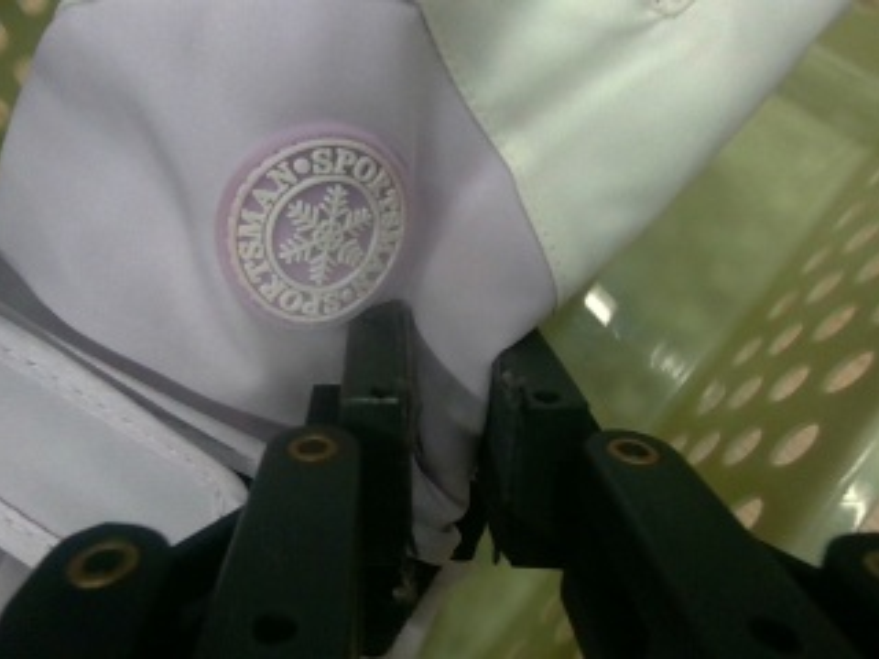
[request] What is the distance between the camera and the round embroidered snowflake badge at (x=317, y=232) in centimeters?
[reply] 8.4 cm
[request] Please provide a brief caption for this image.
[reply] Black gripper pinching pale lavender fabric
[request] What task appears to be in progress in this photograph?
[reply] Grasping a fabric item in a perforated basket
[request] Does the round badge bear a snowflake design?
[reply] Yes, a snowflake appears at the centre of the badge.
